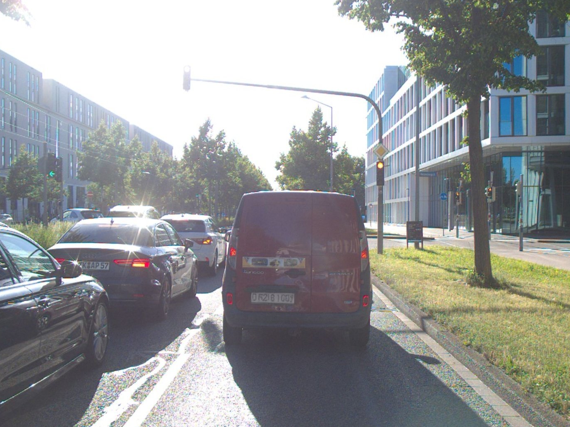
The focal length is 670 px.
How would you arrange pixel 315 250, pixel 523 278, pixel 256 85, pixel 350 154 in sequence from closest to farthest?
pixel 315 250, pixel 523 278, pixel 256 85, pixel 350 154

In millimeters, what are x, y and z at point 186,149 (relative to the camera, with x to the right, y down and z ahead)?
(-10299, -6401, 70223)

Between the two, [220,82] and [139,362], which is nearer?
[139,362]

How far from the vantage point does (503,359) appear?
21.6 ft

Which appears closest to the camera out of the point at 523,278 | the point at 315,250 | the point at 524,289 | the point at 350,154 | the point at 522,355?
the point at 522,355

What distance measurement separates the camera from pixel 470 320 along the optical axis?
8752 millimetres

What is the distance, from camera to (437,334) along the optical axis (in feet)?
28.1

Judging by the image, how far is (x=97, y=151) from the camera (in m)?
68.5

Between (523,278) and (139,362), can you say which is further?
(523,278)

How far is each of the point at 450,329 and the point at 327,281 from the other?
2006 mm

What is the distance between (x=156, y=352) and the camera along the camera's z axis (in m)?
7.41

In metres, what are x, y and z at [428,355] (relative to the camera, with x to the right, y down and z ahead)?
(1.60, 1.52, 7.42)

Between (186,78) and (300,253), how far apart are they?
1694cm

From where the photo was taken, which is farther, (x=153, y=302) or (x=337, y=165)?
(x=337, y=165)

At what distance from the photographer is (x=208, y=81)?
2355 centimetres

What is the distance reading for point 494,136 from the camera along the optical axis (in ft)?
161

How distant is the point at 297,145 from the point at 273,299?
62046 millimetres

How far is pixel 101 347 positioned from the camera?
21.8 feet

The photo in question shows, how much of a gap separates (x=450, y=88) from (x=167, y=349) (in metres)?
8.99

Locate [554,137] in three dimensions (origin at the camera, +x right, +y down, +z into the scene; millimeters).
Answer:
(19614, -5294, 47892)

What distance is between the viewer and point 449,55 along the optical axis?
13.1 m

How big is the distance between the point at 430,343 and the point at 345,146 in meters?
62.2

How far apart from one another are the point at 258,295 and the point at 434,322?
283 cm
